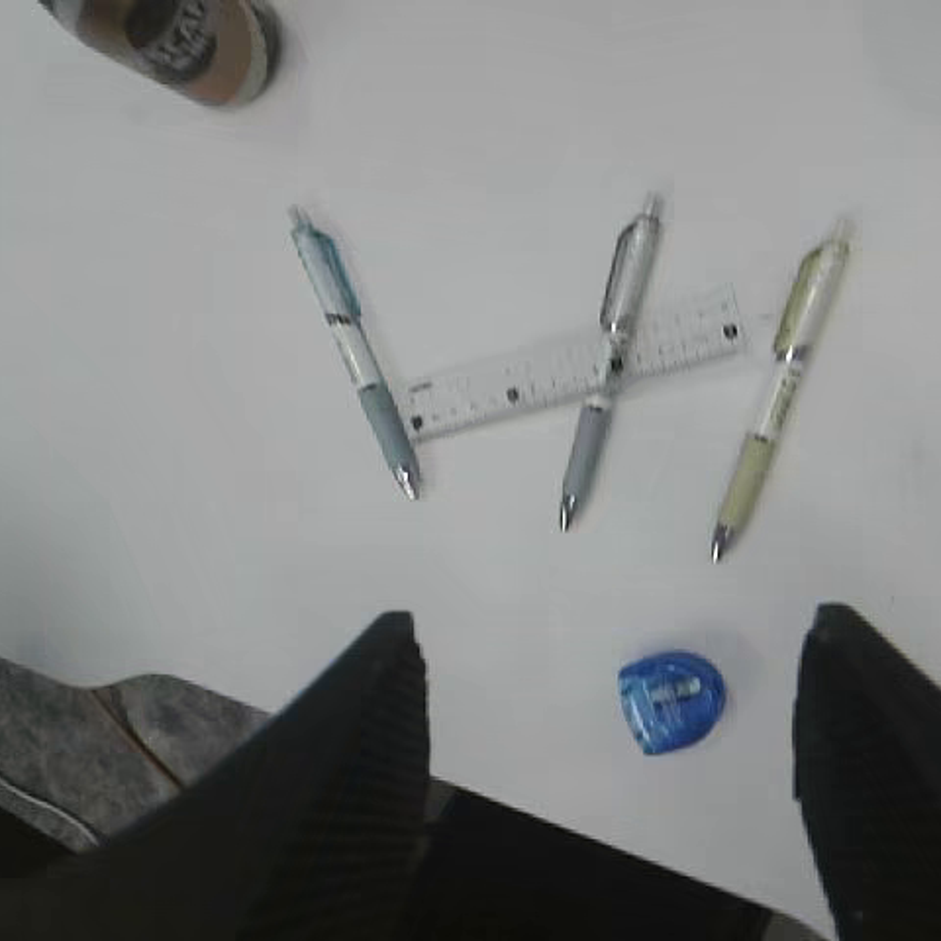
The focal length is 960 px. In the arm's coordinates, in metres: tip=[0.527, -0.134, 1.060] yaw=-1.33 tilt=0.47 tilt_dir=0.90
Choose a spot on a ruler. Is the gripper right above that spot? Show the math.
Ruler: pixel (696, 332)
Spot straight below the gripper: (797, 454)
Offset right in the image ≈ -0.041 m
Offset up in the image ≈ 0.049 m
Image right, in the arm's axes = (cos(yaw), sin(yaw)) = (cos(-1.33), sin(-1.33)) = (0.238, -0.971)
Image up, in the arm's axes = (-sin(yaw), cos(yaw)) = (0.971, 0.238)
Move = offset right × image right + offset up × image up = -0.041 × (0.238, -0.971) + 0.049 × (0.971, 0.238) = (0.038, 0.051) m
Target = tip + move = (0.527, -0.134) + (0.038, 0.051) = (0.565, -0.083) m
Length of the move = √(0.038² + 0.051²) = 0.064 m
Lined up (within 0.02 m)? 0.064 ≥ 0.02, so no
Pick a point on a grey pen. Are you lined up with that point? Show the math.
Grey pen: pixel (318, 249)
Spot straight below the gripper: (797, 454)
Offset right in the image ≈ -0.215 m
Offset up in the image ≈ 0.089 m
Image right, in the arm's axes = (cos(yaw), sin(yaw)) = (cos(-1.33), sin(-1.33)) = (0.238, -0.971)
Image up, in the arm's axes = (-sin(yaw), cos(yaw)) = (0.971, 0.238)
Move = offset right × image right + offset up × image up = -0.215 × (0.238, -0.971) + 0.089 × (0.971, 0.238) = (0.035, 0.230) m
Target = tip + move = (0.527, -0.134) + (0.035, 0.230) = (0.562, 0.096) m
Length of the move = √(0.035² + 0.230²) = 0.233 m
Lined up (within 0.02 m)? 0.233 ≥ 0.02, so no
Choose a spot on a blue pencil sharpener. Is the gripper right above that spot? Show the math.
Blue pencil sharpener: pixel (671, 691)
Spot straight below the gripper: (797, 454)
Offset right in the image ≈ -0.045 m
Offset up in the image ≈ -0.093 m
Image right, in the arm's axes = (cos(yaw), sin(yaw)) = (cos(-1.33), sin(-1.33)) = (0.238, -0.971)
Image up, in the arm's axes = (-sin(yaw), cos(yaw)) = (0.971, 0.238)
Move = offset right × image right + offset up × image up = -0.045 × (0.238, -0.971) + (-0.093) × (0.971, 0.238) = (-0.101, 0.022) m
Target = tip + move = (0.527, -0.134) + (-0.101, 0.022) = (0.426, -0.112) m
Length of the move = √((-0.101)² + 0.022²) = 0.103 m
Lined up (within 0.02 m)? 0.103 ≥ 0.02, so no
